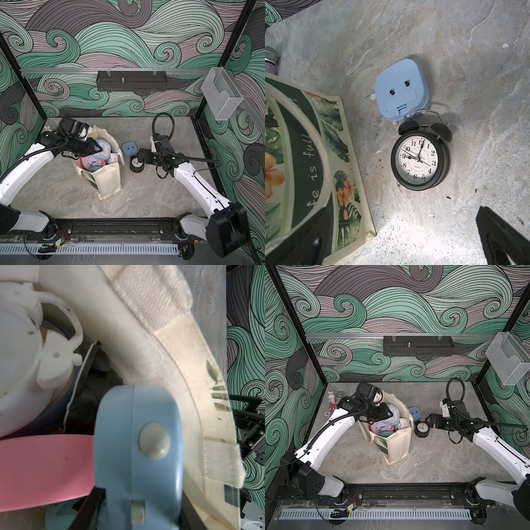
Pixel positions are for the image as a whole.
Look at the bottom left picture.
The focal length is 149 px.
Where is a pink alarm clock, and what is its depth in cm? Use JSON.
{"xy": [30, 462], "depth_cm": 9.7}
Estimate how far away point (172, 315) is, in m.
0.090
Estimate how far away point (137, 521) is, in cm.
6.7
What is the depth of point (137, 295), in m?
0.085
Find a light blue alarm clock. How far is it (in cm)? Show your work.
Position in the image: (138, 448)
Endpoints: (94, 457), (182, 457)
Size in the image = 182 - 94 = 88 px
True size ≈ 4.3 cm
Depth = focal length · true size / size in the image = 149 · 4.3 / 88 = 7.3 cm
